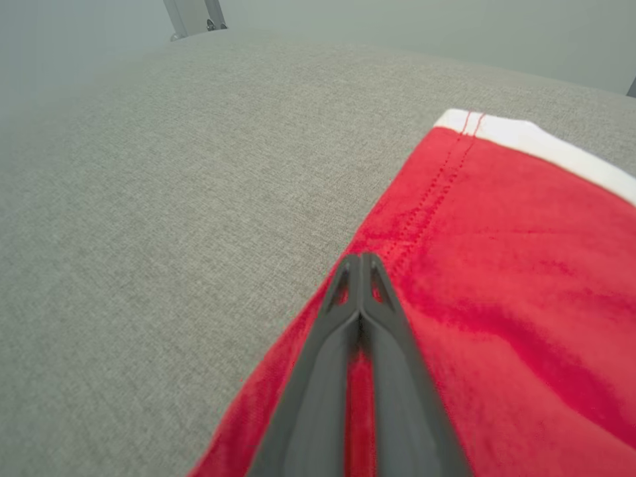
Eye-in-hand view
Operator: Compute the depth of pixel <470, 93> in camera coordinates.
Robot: 23.4 cm
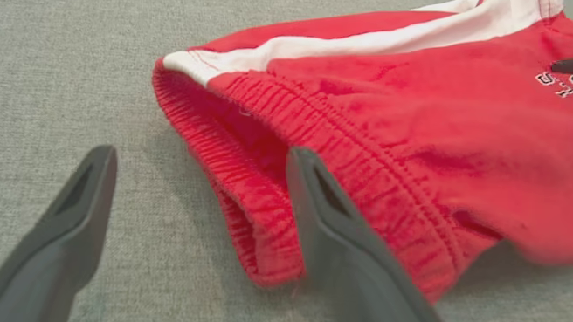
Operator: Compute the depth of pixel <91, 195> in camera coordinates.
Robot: 8.5 cm
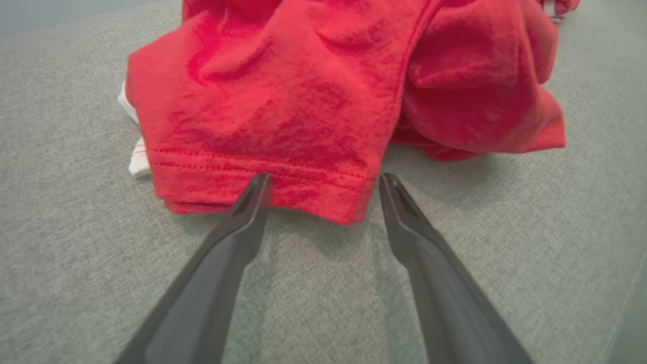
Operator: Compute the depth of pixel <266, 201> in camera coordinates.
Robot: 9.6 cm
